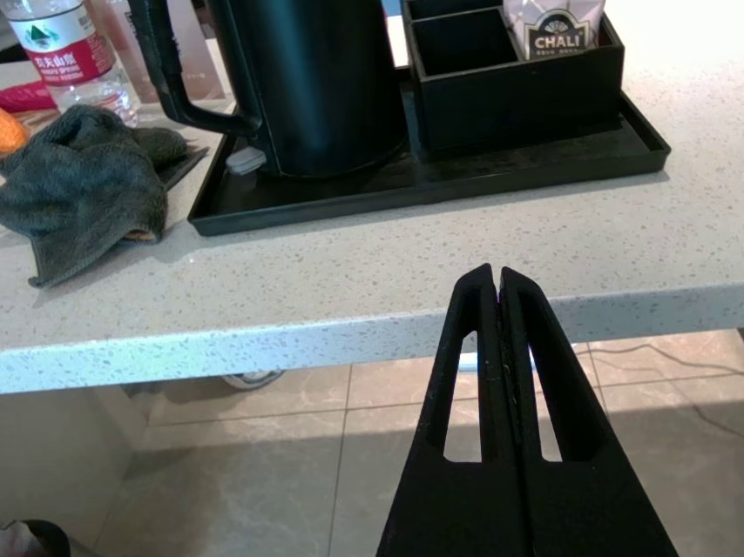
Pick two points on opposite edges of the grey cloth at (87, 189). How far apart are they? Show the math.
Physical span ~ 15.2 cm
Endpoints: (14, 230), (182, 136)
Span in pixels = sqrt((182 - 14)**2 + (230 - 136)**2) = 193 px
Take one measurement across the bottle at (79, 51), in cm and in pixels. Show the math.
Physical span ~ 6.8 cm
Endpoints: (40, 75), (105, 36)
Span in pixels = sqrt((105 - 40)**2 + (75 - 36)**2) = 76 px
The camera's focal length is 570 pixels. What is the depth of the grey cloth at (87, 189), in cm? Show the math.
Depth = focal length * physical span / span in pixels = 570 * 15.2 / 193 = 44.9 cm
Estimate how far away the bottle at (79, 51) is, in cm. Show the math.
Depth = focal length * physical span / span in pixels = 570 * 6.8 / 76 = 51.0 cm
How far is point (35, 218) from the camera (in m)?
0.439
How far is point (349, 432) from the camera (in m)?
1.332
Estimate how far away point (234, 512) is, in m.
1.234
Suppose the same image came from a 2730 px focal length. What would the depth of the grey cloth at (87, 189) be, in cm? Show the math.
Depth = focal length * physical span / span in pixels = 2730 * 15.2 / 193 = 215.0 cm
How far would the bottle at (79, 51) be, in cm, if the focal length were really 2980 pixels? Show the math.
Depth = focal length * physical span / span in pixels = 2980 * 6.8 / 76 = 266.6 cm
